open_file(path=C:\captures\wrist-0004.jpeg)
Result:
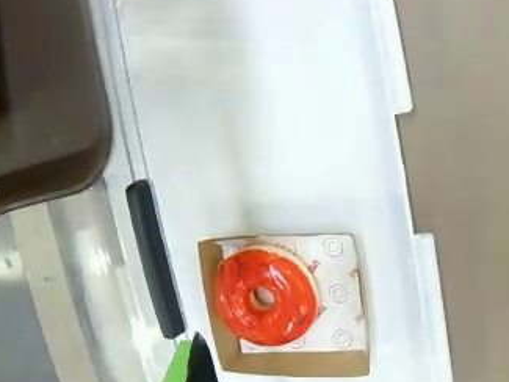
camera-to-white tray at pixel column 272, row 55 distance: 45.1 cm.
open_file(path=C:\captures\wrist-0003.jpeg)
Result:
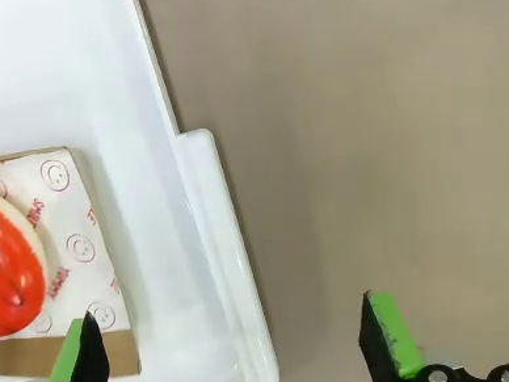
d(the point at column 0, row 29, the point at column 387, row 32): 17.4 cm.
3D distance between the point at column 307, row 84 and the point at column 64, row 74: 10.8 cm.
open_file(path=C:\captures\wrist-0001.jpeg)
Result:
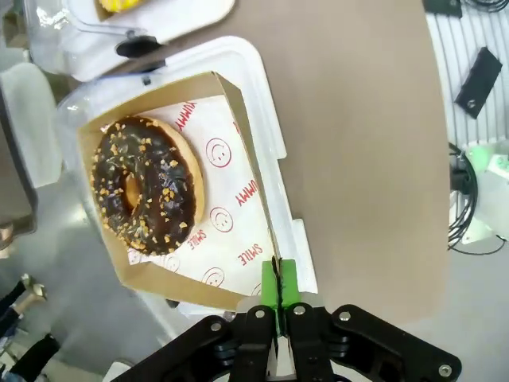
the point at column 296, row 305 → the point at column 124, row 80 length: 40.0 cm.
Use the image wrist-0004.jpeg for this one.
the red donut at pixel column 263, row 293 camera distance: 47.2 cm.
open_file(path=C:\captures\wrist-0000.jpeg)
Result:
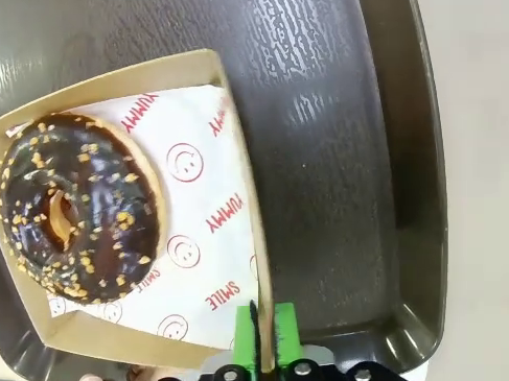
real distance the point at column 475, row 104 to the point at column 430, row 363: 37.4 cm.
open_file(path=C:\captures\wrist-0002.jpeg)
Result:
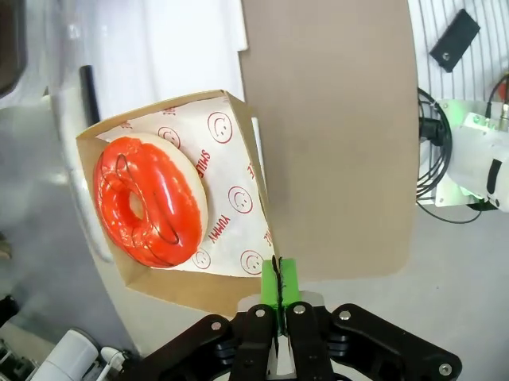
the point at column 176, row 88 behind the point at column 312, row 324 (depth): 30.7 cm.
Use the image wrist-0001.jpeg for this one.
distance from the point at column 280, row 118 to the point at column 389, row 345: 35.7 cm.
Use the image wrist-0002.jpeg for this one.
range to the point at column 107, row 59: 38.3 cm.
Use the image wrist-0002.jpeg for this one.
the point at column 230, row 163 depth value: 16.0 cm.
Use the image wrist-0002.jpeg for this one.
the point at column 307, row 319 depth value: 9.6 cm.
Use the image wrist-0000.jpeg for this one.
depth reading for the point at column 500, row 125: 40.0 cm.
